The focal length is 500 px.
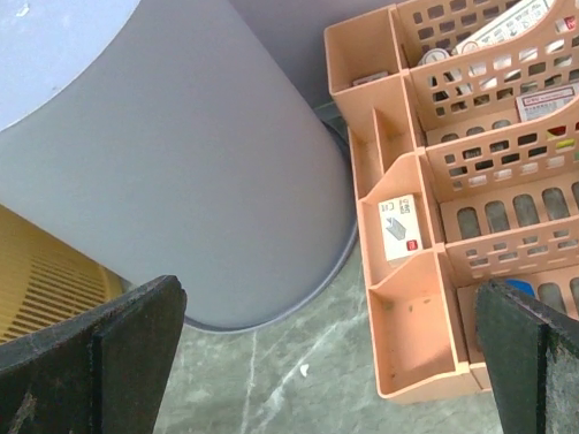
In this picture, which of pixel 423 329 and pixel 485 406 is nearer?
pixel 485 406

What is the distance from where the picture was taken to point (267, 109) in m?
0.348

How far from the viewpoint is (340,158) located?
45.0 cm

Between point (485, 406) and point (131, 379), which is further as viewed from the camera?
point (485, 406)

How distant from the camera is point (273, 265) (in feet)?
1.322

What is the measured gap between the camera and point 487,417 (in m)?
0.342

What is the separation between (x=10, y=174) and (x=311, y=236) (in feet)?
0.708

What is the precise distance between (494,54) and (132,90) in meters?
0.272

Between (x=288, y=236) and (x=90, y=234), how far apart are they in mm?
140

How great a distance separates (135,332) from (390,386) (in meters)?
0.282

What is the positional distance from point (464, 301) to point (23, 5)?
1.142ft

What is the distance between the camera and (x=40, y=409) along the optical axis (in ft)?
0.282

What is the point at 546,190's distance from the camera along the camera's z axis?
1.281ft

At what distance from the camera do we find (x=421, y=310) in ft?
1.285

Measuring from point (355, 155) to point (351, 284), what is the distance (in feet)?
0.377

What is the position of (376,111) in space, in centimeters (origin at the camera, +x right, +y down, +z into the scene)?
(7.6, -9.1, 42.7)

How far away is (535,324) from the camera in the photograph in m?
0.097

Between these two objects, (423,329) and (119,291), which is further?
(119,291)

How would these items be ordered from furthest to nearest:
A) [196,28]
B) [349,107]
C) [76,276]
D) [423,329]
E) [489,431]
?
[76,276] > [349,107] > [423,329] > [489,431] > [196,28]

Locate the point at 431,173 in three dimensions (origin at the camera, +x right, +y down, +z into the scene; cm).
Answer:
(11.1, -3.4, 37.9)

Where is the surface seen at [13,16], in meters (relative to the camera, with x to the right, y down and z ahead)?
(-0.157, -0.115, 0.307)

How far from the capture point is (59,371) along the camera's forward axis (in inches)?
3.58

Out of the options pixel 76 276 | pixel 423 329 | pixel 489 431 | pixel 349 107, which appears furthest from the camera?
pixel 76 276
